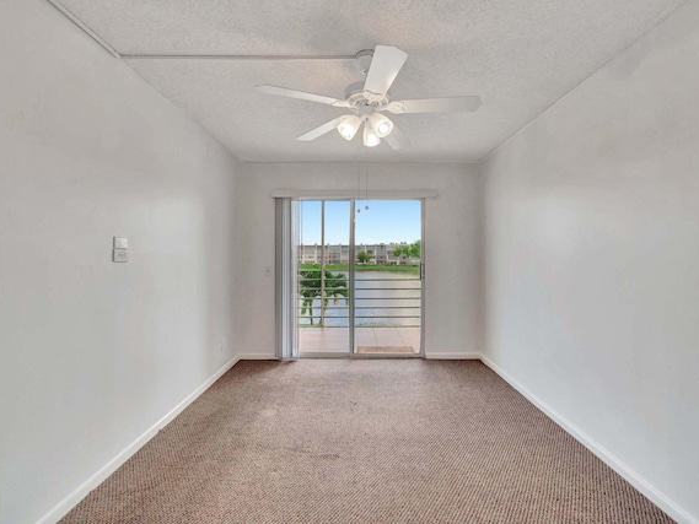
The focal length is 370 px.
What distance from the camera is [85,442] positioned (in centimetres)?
187

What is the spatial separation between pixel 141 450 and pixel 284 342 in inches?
82.5

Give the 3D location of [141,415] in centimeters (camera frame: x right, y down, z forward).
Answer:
(-130, 96, 236)

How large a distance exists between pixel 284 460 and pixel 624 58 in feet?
9.63

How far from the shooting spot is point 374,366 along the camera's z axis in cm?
404

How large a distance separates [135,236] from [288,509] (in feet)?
5.74

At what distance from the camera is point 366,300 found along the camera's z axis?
441 centimetres

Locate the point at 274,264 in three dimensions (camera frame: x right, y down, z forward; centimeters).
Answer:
(-86, 3, 430)

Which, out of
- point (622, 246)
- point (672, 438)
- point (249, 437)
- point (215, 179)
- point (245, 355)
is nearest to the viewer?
point (672, 438)

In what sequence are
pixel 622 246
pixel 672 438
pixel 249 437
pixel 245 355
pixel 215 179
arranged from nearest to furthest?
pixel 672 438 → pixel 622 246 → pixel 249 437 → pixel 215 179 → pixel 245 355

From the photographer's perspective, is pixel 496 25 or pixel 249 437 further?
pixel 249 437

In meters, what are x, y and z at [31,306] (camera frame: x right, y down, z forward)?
(-1.32, 0.18, 1.57)

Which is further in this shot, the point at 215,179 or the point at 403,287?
the point at 403,287

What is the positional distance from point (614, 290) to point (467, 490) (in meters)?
1.35

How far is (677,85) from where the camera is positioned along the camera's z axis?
5.36 feet

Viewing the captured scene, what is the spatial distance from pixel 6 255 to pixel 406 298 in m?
3.58

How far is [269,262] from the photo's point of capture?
169 inches

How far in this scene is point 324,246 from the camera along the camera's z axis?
4.44 m

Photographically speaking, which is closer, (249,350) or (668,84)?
(668,84)

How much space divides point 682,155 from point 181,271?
3.08 m

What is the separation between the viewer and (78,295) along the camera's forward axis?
1.82 metres

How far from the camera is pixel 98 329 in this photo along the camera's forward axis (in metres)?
1.97

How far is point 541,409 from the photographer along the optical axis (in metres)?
2.84
